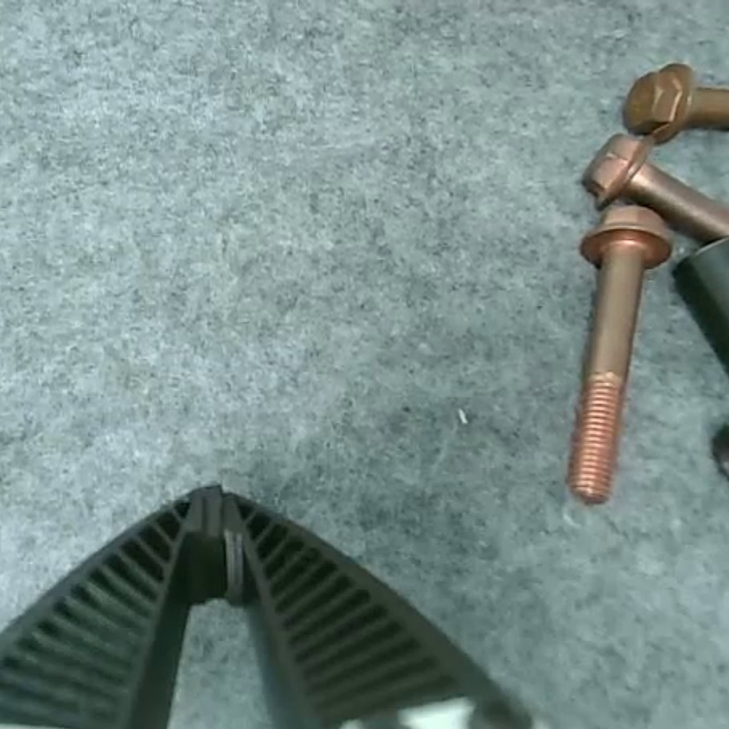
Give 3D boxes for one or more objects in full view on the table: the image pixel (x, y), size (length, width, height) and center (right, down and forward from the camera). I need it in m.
- copper flange bolt: [630, 241], [0.073, 0.018, 0.016], [0.060, -0.002, 0.186] m

